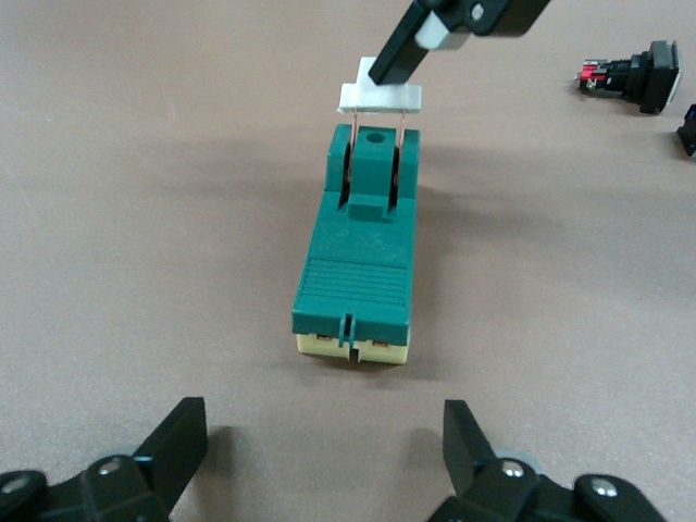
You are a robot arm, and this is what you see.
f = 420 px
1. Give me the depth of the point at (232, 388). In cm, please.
Roughly 16.3 cm.
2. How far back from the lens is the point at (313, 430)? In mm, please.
Roughly 152 mm.
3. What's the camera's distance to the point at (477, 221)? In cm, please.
Roughly 22.8 cm.
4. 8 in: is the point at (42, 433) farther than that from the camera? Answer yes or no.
No.
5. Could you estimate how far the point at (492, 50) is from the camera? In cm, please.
Roughly 38.2 cm.
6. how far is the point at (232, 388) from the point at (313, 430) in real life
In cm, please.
Roughly 3.6 cm.
